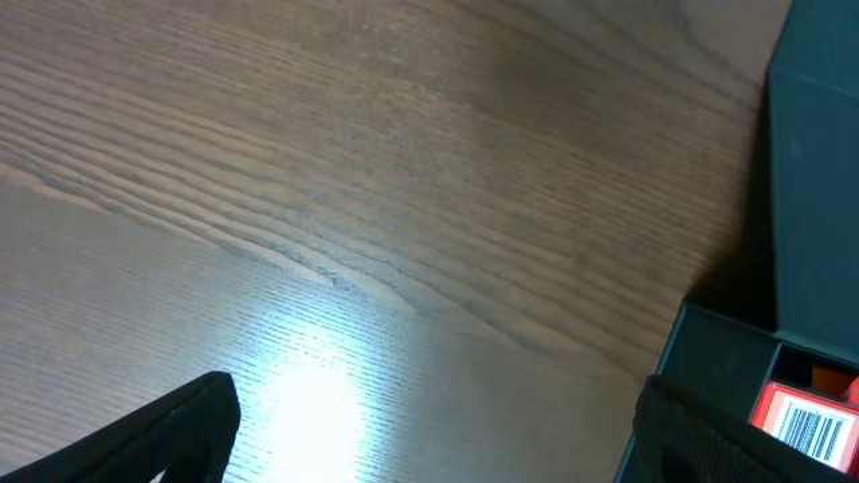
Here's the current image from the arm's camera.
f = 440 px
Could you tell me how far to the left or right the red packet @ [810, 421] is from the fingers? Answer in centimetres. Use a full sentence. Lining my fingers up with the red packet @ [810, 421] takes a sideways move of 20.2 cm right.
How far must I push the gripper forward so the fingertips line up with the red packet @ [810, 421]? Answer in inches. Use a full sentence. The approach-axis offset between the TCP and the red packet @ [810, 421] is 3.7 in.
